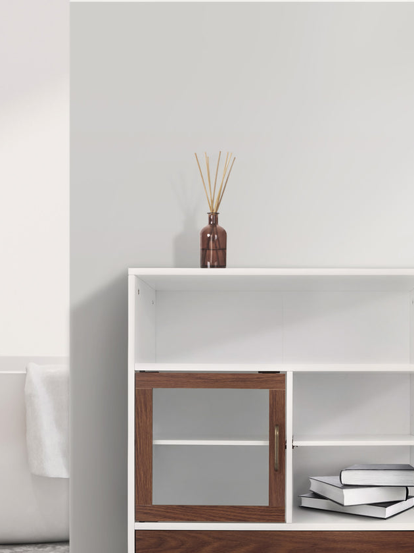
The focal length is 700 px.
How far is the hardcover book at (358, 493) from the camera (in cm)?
164.6
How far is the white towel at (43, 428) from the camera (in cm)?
239.8
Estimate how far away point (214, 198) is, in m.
1.715
